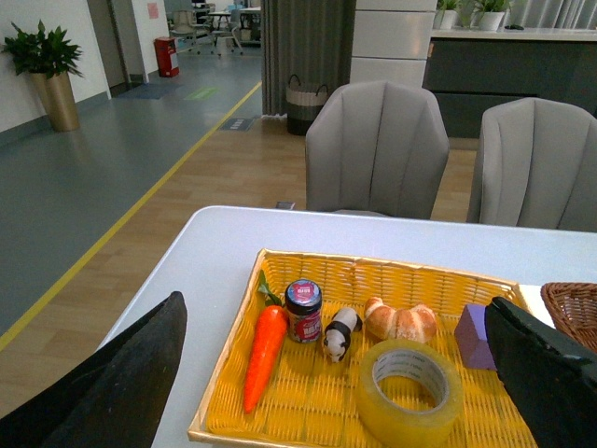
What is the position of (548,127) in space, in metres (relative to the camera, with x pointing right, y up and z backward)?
(0.678, 0.275, -0.996)

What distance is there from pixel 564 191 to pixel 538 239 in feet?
1.29

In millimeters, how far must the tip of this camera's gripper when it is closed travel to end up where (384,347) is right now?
368

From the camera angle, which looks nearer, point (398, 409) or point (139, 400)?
point (139, 400)

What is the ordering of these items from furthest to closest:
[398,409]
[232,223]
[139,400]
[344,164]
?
[344,164] → [232,223] → [398,409] → [139,400]

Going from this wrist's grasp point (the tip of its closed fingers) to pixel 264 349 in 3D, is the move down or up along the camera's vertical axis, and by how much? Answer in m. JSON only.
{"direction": "down", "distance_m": 0.127}

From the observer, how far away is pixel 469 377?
0.46m

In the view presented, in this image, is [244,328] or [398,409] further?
[244,328]

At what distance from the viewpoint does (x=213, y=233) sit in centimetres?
76.0

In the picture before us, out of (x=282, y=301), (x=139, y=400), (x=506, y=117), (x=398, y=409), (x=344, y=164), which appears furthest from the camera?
(x=344, y=164)

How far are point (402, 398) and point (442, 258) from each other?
1.081 ft

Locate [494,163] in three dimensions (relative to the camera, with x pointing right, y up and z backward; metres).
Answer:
(0.521, 0.173, -0.980)

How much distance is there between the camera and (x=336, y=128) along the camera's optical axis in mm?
1127

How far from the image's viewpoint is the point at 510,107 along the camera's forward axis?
1.00 metres

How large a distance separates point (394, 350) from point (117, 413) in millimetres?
410

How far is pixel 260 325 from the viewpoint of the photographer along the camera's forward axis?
0.48 meters

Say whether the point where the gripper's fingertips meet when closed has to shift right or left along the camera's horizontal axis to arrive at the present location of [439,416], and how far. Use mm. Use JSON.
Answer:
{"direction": "right", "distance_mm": 132}

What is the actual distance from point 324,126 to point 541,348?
1.09 metres

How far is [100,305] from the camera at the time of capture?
1.58 meters

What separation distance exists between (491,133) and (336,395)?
2.785 ft

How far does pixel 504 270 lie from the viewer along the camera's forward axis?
0.67m

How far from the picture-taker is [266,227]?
78.2cm

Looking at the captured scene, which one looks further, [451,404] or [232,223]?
[232,223]

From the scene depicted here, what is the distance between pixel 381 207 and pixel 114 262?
133.9cm

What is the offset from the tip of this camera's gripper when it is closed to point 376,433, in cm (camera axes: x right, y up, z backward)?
(7.4, -19.3, -28.6)

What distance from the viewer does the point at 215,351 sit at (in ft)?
1.68

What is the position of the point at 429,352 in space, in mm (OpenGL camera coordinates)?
(154, -144, -433)
